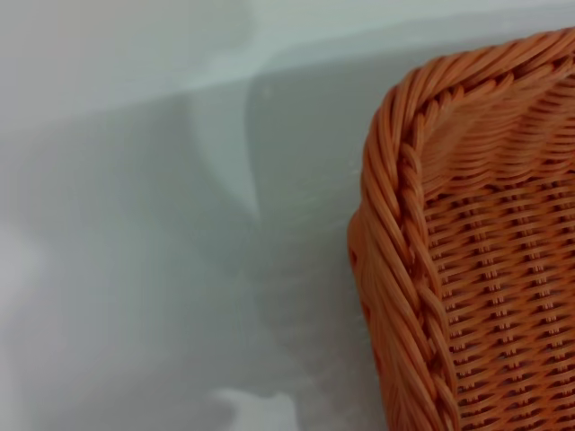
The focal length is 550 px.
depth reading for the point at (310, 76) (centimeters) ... 24.3
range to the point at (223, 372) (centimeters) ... 22.4
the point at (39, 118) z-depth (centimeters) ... 22.5
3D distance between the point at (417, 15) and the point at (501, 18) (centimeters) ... 4.2
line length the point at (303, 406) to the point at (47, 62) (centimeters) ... 17.7
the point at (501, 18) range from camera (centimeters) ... 26.1
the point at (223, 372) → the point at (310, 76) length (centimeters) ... 13.2
